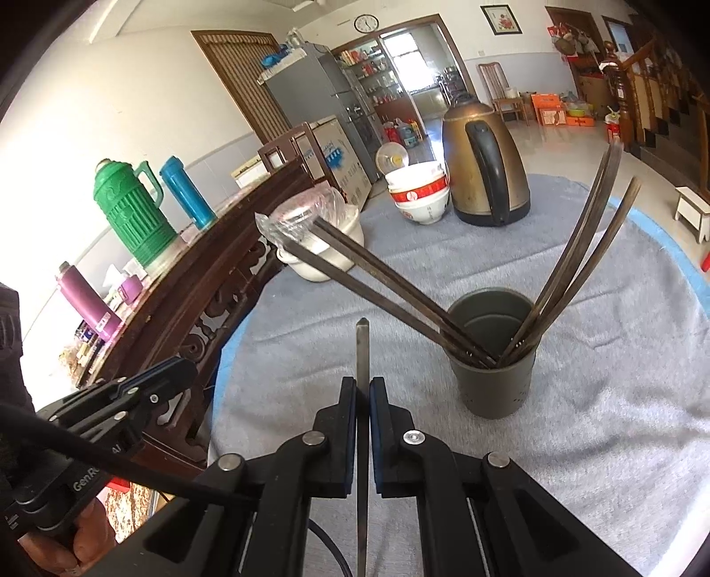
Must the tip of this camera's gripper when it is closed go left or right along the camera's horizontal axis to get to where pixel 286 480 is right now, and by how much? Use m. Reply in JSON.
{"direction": "left", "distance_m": 0.020}

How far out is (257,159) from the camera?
4.839ft

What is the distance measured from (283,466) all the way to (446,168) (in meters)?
0.51

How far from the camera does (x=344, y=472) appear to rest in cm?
6.9

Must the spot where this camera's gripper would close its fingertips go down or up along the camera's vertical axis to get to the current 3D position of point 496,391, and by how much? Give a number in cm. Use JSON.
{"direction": "down", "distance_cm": 2.4}

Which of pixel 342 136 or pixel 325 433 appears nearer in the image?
pixel 325 433

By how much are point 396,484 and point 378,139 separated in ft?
12.10

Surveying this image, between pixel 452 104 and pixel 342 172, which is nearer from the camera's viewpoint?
pixel 452 104

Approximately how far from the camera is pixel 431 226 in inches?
20.05

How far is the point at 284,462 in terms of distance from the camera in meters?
0.07

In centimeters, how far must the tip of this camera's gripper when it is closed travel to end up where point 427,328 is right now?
6.9

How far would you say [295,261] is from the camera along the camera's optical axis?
0.48m

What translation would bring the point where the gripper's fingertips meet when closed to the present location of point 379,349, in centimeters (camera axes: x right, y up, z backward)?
(2.5, -1.2, -22.6)

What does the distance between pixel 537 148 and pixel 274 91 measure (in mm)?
2812

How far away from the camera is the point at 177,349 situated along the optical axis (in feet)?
1.45

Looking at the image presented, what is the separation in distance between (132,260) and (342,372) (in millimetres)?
872

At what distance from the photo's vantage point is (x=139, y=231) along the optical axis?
44.7 cm

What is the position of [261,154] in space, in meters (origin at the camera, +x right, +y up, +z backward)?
(-0.610, 0.988, -1.412)

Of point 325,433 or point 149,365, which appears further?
point 149,365

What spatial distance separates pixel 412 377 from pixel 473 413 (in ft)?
0.28

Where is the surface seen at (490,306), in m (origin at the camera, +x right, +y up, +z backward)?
(0.114, 0.006, -0.219)

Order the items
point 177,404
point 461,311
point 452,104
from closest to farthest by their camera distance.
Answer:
1. point 461,311
2. point 452,104
3. point 177,404

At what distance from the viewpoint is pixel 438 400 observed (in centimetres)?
27.0

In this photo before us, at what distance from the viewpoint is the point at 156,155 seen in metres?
1.15

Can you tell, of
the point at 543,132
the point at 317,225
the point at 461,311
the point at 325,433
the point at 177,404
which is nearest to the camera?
the point at 325,433

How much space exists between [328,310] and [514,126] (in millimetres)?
4144

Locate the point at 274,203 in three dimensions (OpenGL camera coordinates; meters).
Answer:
(-0.247, 0.320, -0.724)
